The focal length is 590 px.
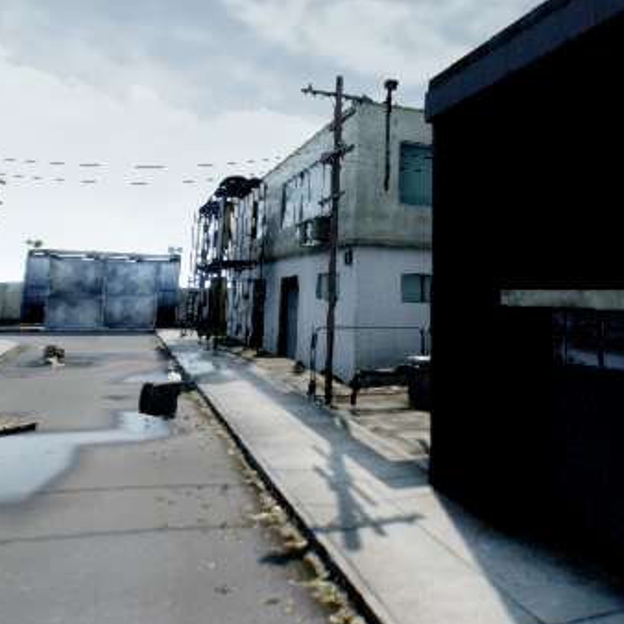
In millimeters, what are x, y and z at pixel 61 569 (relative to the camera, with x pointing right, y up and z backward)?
(-2931, -2965, -8172)

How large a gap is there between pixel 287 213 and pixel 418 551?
23.7m

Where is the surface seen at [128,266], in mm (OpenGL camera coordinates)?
(-15152, 4224, -51625)

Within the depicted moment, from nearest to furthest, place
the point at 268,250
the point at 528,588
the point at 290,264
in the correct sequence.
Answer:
the point at 528,588 → the point at 290,264 → the point at 268,250

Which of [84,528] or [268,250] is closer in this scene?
[84,528]

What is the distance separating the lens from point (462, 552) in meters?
7.91

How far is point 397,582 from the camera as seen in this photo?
7.18m

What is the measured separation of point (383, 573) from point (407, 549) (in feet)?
2.42

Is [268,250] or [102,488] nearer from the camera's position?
[102,488]

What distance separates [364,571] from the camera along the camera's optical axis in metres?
7.47

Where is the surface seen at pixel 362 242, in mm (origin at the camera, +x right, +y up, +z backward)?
(1806, 2473, -20242)

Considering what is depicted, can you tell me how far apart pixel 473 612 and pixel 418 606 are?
1.85ft

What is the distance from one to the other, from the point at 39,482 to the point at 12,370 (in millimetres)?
16412

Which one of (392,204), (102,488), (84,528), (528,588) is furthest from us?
(392,204)

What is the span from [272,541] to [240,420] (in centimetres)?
701

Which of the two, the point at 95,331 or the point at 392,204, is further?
the point at 95,331

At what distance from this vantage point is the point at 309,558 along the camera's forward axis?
27.2 feet

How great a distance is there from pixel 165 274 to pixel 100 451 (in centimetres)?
4014

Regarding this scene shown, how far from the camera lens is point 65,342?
1550 inches

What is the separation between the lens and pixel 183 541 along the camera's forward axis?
893 centimetres

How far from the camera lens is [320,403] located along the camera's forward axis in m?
18.1

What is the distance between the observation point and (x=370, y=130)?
20143 millimetres

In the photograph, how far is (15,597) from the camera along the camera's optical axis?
296 inches
